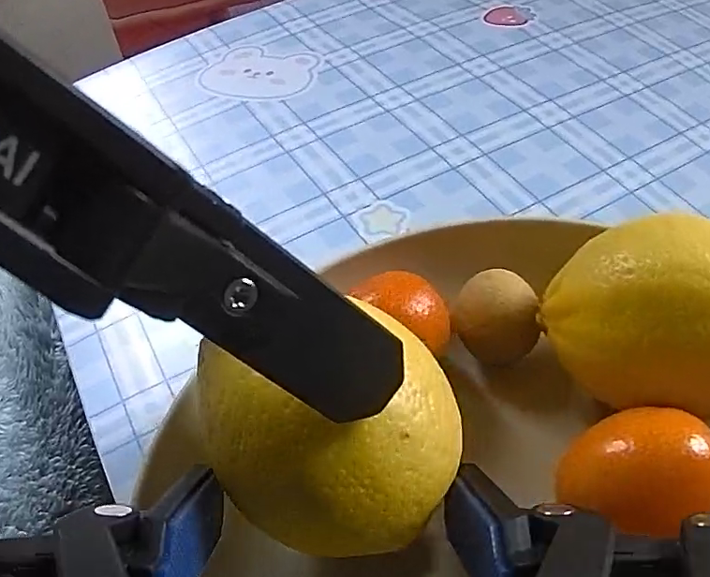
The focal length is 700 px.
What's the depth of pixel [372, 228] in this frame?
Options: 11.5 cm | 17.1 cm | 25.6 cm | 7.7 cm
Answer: 25.6 cm
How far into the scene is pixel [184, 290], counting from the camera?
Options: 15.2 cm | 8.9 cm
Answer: 8.9 cm
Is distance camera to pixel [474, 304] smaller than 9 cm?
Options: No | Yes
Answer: No
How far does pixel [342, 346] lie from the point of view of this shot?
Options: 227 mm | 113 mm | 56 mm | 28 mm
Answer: 113 mm
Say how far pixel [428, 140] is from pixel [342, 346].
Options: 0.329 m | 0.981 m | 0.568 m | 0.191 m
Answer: 0.191 m
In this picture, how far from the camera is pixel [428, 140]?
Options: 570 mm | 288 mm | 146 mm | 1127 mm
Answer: 288 mm
